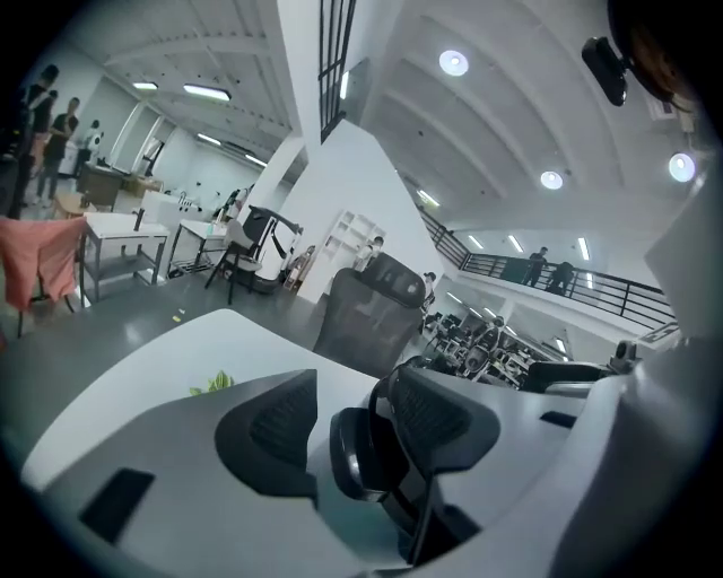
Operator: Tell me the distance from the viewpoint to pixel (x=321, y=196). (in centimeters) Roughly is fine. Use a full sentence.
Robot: Pixel (x=321, y=196) is at a depth of 326cm.
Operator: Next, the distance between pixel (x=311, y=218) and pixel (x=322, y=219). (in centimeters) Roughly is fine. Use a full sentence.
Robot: The vector from pixel (x=311, y=218) to pixel (x=322, y=219) has a length of 23cm.
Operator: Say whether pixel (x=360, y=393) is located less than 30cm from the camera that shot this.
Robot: no
